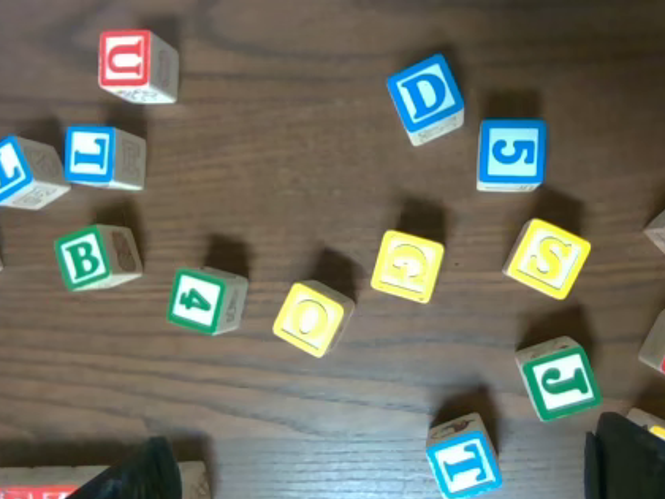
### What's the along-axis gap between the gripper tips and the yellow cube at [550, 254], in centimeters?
15 centimeters

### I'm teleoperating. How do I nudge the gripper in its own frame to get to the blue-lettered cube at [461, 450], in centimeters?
right 4 centimeters, down 11 centimeters and forward 12 centimeters

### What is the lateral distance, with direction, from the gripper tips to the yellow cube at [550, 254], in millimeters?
right 84 millimeters

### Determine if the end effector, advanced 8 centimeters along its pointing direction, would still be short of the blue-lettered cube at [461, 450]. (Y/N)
Y

